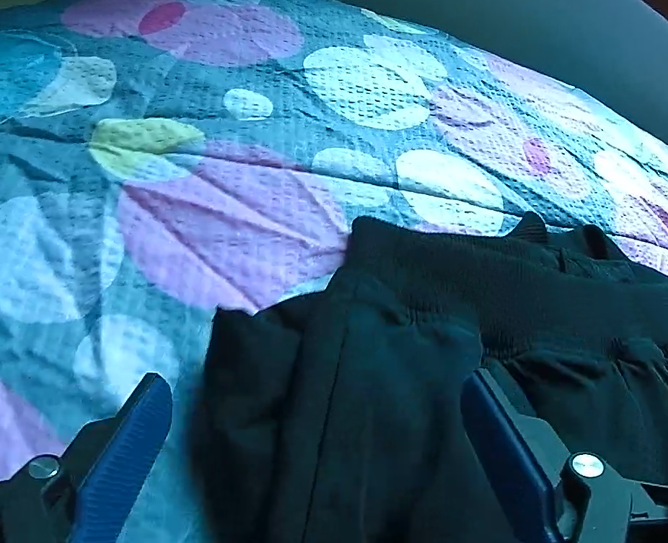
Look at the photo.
Seen from the camera, the spot at column 154, row 156 lies at a depth of 24.7 cm.
The distance from the camera to the spot at column 164, row 11 exceeds that to the spot at column 289, row 469 by 22.0 cm.
Of the two, the spot at column 122, row 250 and the spot at column 280, row 466, the farther is the spot at column 122, row 250.
Relative to the camera, the spot at column 242, row 429 sits at a depth of 14.4 cm.
Relative to the camera, the spot at column 121, row 298 sits at a depth of 18.7 cm.
